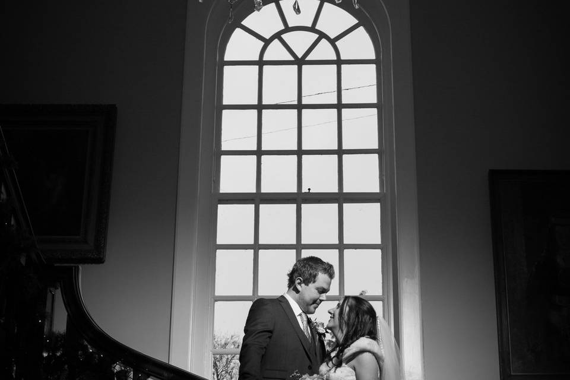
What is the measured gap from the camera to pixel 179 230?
6.32 m

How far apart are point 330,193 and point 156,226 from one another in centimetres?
149

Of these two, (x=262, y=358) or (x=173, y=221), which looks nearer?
(x=262, y=358)

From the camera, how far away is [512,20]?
268 inches

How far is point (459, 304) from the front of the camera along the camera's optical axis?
6137 millimetres

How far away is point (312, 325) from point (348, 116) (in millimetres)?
2415

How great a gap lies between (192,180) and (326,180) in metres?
1.16

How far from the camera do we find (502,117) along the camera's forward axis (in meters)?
6.57

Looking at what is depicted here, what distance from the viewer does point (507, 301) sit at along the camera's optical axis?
20.0ft

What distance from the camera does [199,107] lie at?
261 inches

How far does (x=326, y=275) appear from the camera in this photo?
4.98 m

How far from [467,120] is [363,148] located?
91 cm

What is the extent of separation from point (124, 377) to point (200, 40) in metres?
3.43

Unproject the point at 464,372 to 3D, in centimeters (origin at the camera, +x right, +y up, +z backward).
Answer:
(138, -141, -600)

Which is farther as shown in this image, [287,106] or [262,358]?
[287,106]

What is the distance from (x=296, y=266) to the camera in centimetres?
499

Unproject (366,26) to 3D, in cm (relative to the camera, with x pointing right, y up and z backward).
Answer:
(74, 149, -710)

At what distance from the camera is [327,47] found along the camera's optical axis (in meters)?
7.12

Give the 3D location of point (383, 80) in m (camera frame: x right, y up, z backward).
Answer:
(0.87, 0.97, -6.89)

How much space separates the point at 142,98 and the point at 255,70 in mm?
1067
